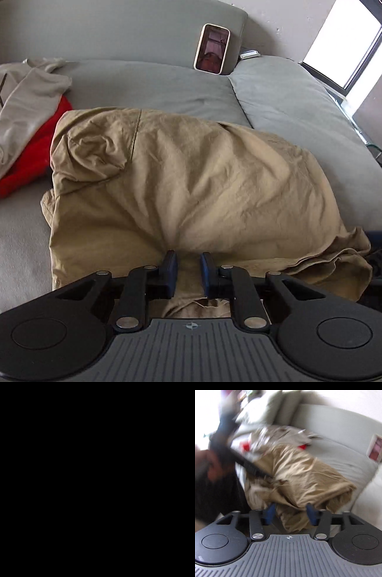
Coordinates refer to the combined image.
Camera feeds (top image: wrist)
Let me know how far beyond the spot at pixel (374, 229) the spot at pixel (341, 79) sits along the viewing direction.
Answer: ~641 mm.
Let me know how far beyond the spot at pixel (35, 173) the sofa seen at (146, 85) sits along the viewing direction.
Answer: ~222 mm.
Let me know how far beyond the spot at pixel (208, 355) the spot at pixel (262, 252) sits along the viewing direction.
Answer: ~98 mm.
Let me know how far beyond the spot at pixel (285, 223) the spot at pixel (260, 88) sits along the viewing direction.
Answer: ~332 mm.
distance the spot at pixel (341, 79) and the sofa seen at (146, 85)
Answer: ~1118 mm.
